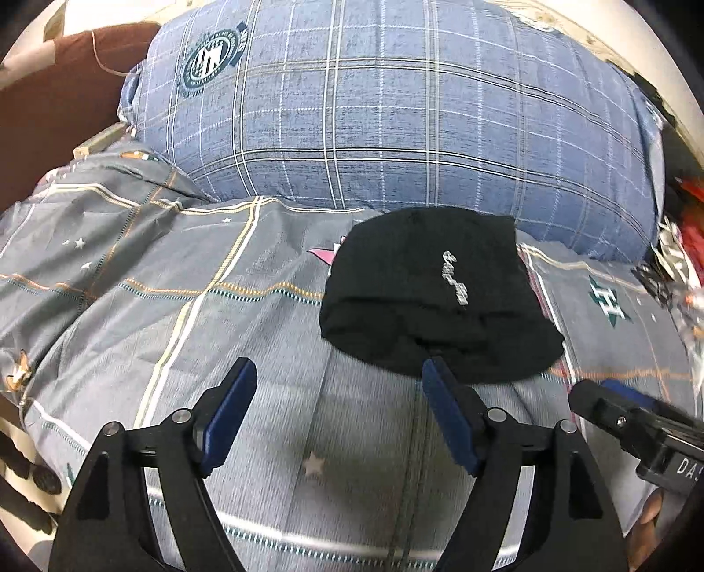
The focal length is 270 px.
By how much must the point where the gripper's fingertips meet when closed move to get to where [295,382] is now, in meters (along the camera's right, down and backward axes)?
(-0.032, 0.035, -0.061)

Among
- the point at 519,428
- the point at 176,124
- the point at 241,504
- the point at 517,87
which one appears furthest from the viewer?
the point at 176,124

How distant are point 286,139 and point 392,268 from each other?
1.016 ft

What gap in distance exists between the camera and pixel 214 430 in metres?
0.068

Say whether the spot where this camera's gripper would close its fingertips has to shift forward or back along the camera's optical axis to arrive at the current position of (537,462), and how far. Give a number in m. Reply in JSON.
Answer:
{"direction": "back", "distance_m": 0.077}

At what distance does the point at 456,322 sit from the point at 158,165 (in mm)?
522

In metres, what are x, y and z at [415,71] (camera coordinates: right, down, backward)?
(0.115, -0.326, -0.300)

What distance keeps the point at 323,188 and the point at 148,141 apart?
393 mm

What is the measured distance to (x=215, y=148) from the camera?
0.391 metres

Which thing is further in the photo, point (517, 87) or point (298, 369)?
point (517, 87)

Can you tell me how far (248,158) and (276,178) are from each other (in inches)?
2.46

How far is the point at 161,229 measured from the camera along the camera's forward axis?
35.3 cm

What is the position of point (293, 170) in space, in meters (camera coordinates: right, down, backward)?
(-0.073, -0.188, -0.401)

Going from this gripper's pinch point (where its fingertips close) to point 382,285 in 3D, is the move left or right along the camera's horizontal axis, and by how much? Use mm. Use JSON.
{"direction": "right", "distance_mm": 28}

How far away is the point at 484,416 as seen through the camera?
0.228ft

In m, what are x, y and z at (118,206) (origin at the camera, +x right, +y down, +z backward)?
(-0.355, -0.132, -0.312)

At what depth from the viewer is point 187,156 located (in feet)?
1.319

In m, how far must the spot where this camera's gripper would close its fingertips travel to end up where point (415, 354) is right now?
0.076

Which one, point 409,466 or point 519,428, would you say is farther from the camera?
point 409,466

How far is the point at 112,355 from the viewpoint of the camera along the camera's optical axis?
0.644 feet

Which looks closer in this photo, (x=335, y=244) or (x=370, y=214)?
(x=335, y=244)

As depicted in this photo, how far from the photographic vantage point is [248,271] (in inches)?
10.96

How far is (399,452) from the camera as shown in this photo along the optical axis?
0.157 meters

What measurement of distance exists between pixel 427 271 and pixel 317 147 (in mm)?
289

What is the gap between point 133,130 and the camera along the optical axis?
389 mm

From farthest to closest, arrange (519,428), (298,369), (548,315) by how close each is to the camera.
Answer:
(548,315) > (298,369) > (519,428)

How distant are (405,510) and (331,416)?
0.286ft
